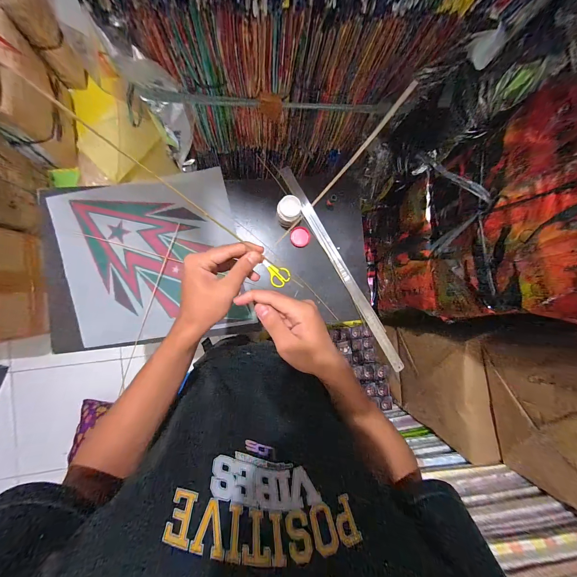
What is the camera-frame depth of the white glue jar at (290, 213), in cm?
62.1
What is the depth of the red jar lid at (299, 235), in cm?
66.4
